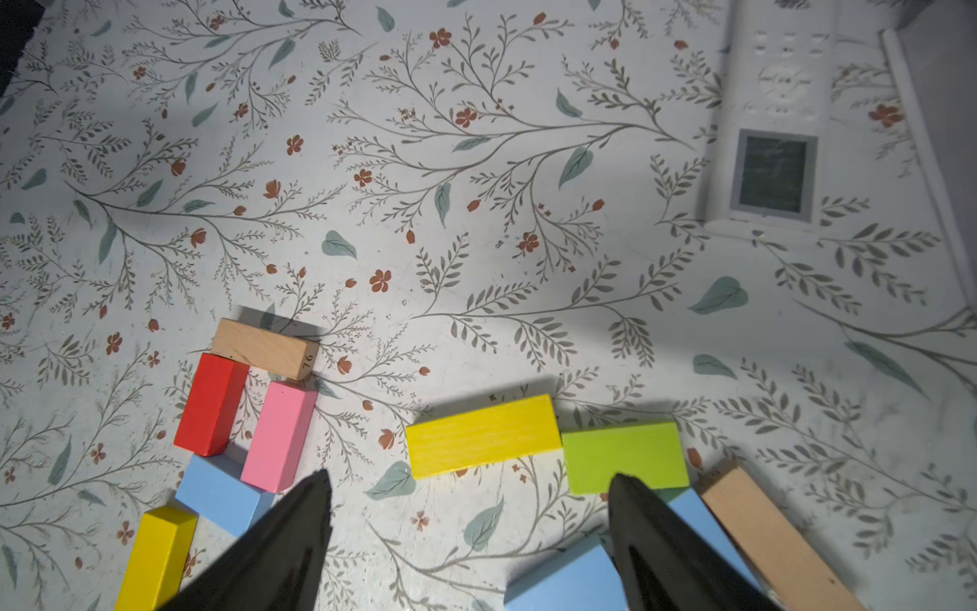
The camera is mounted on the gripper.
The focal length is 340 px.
**Question:** Measured side to side, is the pink block at pixel [276, 444] larger than 0.05m? Write 1 for yes and 0 for no.
**Answer:** 0

**Question:** Does the light blue block at pixel [232, 503] or the lime green block at pixel [639, 450] sit farther from the camera?
**Answer:** light blue block

**Question:** I need the length of the yellow block at pixel [507, 431]. In meters, please. Just the number.
**Answer:** 0.088

